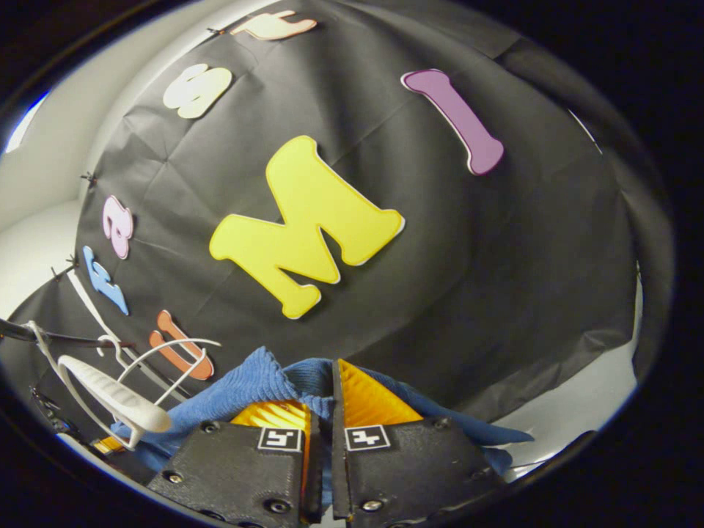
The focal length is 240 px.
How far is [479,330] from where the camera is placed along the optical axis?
21.79 inches

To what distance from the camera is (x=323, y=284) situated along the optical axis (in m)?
0.475

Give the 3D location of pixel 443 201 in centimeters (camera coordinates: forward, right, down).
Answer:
(41.3, 17.8, -13.5)

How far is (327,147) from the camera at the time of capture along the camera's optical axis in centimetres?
38.9

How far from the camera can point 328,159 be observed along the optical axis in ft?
1.296

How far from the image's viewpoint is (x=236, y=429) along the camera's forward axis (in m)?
0.055

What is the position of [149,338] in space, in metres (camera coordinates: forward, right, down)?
(0.586, -0.737, 0.314)

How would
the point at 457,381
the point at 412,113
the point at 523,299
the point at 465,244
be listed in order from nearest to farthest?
the point at 412,113, the point at 465,244, the point at 523,299, the point at 457,381

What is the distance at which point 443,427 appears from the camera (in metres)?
0.060

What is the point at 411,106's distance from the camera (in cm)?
35.4

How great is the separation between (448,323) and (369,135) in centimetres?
50.5

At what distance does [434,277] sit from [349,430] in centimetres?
44.4

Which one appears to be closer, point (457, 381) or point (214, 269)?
point (214, 269)

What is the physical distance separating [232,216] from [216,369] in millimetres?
565

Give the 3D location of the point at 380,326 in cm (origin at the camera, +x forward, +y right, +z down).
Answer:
(51.8, 6.9, 16.2)

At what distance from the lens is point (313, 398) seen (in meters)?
0.089

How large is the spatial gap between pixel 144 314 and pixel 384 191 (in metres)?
0.850

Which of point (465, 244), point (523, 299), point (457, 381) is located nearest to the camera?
point (465, 244)

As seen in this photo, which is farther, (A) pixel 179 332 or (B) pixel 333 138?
(A) pixel 179 332

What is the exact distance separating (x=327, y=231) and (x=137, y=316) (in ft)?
2.553

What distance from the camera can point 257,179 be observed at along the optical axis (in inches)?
16.32

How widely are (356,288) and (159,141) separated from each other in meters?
0.685
